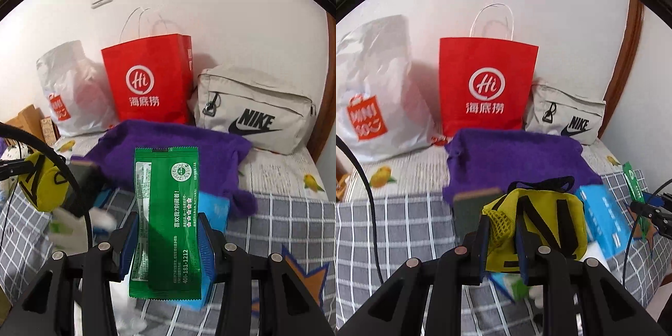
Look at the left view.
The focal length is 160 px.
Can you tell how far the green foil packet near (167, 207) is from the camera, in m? 0.112 m
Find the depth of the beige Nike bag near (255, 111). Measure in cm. 32.2 cm
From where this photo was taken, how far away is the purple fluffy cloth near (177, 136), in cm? 41.8 cm
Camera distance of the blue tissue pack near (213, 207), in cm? 20.2 cm
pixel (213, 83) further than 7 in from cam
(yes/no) yes
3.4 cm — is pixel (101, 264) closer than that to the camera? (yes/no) no
